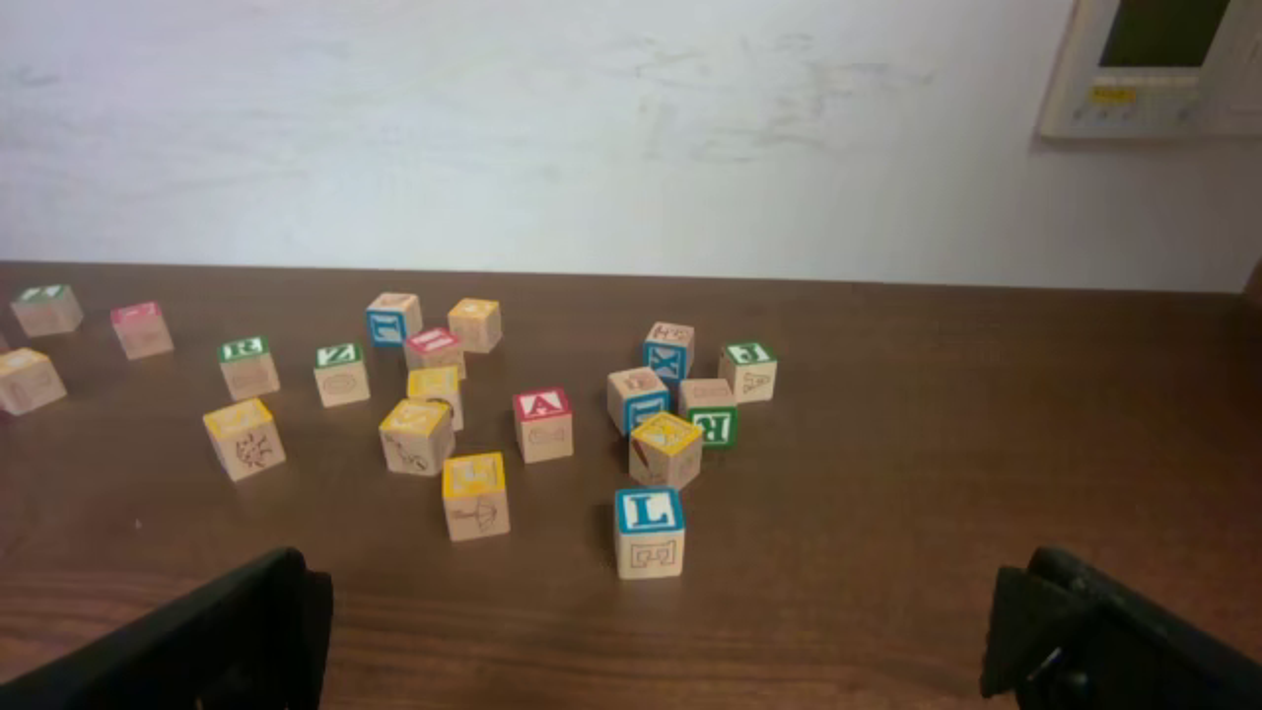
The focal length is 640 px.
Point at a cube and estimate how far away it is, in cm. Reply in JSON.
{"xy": [651, 531], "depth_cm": 29.2}
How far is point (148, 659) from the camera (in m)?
0.061
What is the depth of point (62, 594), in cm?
29.3
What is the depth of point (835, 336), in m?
0.527
